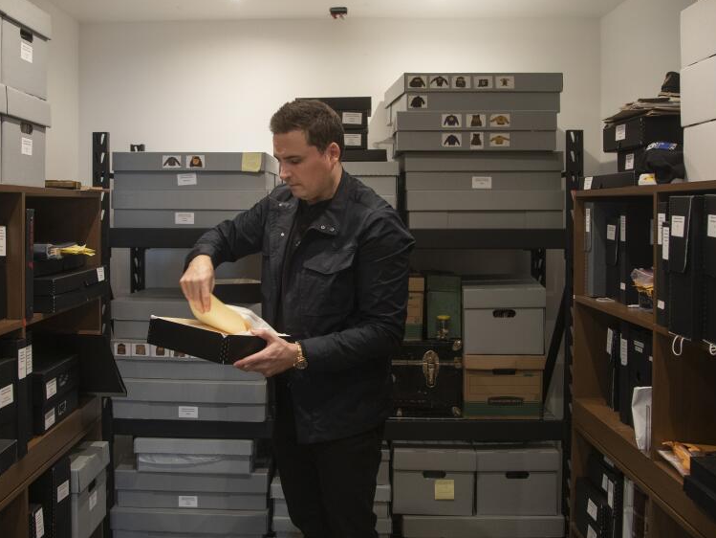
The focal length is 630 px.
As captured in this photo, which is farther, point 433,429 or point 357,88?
point 357,88

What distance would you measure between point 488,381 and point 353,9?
180 centimetres

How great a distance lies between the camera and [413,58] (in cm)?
316

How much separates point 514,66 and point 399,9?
661 mm

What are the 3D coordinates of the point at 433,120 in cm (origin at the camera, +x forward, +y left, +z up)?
(253, -30, 59)

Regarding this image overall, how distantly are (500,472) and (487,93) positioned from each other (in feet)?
4.97

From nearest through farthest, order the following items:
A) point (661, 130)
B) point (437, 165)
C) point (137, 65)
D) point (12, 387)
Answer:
point (12, 387)
point (661, 130)
point (437, 165)
point (137, 65)

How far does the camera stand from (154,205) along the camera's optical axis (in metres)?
2.51

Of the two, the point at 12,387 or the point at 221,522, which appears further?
the point at 221,522

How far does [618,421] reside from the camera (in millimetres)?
2181

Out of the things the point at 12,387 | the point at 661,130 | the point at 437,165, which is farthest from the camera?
the point at 437,165

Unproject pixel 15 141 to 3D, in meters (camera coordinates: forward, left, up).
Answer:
(1.65, 0.95, 0.35)

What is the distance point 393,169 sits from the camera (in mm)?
2607

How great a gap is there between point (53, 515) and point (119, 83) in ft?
6.92

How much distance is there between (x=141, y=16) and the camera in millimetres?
2989

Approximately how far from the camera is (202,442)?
2.58 metres

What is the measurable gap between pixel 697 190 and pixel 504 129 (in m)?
1.04

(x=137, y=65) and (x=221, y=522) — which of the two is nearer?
(x=221, y=522)

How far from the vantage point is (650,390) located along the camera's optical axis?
191cm

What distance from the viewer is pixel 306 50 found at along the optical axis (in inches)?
123

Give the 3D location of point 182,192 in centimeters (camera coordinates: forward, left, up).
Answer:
(250, 72, 31)

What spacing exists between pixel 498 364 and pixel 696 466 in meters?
1.09

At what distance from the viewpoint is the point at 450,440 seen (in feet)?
8.74
